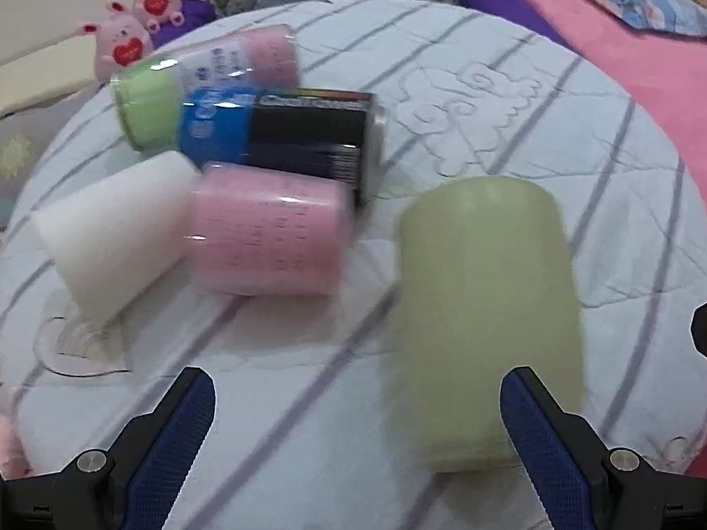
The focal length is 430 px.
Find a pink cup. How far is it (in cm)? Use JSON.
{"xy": [270, 231], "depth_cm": 17.9}
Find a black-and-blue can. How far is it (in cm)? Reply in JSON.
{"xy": [293, 133], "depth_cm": 21.2}
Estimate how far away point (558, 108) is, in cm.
30.4
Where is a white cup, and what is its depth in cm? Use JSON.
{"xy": [120, 231], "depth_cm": 17.6}
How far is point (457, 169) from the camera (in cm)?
26.5
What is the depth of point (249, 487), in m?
0.158
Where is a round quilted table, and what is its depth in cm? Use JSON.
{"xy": [606, 162], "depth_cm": 26.6}
